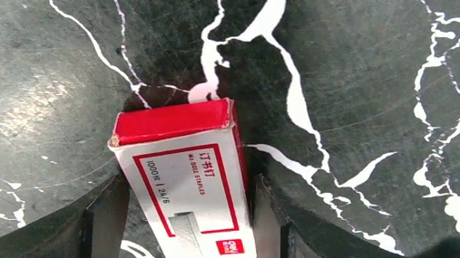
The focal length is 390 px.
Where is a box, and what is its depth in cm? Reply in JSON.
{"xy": [173, 142], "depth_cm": 11.9}
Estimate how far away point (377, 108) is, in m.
0.127
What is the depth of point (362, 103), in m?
0.125
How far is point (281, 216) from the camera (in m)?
0.099
